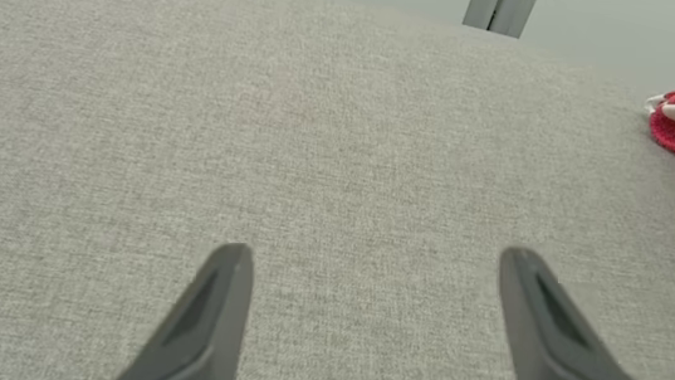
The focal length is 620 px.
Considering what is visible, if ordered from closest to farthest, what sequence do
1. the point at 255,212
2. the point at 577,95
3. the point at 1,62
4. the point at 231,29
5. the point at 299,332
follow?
1. the point at 299,332
2. the point at 255,212
3. the point at 1,62
4. the point at 231,29
5. the point at 577,95

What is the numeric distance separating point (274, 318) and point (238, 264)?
0.100 meters

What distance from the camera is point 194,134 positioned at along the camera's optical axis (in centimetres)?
25.4

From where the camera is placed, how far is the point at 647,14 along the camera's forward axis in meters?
0.738

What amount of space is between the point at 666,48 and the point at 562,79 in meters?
0.478

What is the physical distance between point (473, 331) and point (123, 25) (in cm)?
22.9

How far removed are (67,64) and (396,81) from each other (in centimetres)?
15.8

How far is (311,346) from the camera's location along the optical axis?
7.40 inches

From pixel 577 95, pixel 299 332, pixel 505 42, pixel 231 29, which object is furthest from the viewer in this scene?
pixel 505 42

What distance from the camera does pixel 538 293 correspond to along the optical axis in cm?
9.1

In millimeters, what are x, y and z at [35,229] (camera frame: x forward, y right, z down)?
(201, -98, 13)

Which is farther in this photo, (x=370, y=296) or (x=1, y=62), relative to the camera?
(x=1, y=62)

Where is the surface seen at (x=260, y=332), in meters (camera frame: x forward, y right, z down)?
(0.189, -0.023, 0.044)

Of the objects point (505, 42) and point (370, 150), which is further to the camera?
point (505, 42)

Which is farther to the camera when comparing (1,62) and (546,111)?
(546,111)

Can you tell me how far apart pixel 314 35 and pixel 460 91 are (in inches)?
3.46

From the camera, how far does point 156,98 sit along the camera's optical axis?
0.269 meters

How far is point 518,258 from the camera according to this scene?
99 mm

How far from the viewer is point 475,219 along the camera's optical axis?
0.814ft

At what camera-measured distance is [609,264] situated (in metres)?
0.244

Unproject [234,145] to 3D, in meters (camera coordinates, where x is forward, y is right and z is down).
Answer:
(0.254, -0.042, -0.018)

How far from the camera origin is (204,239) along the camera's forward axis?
0.212 m

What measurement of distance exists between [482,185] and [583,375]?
197mm
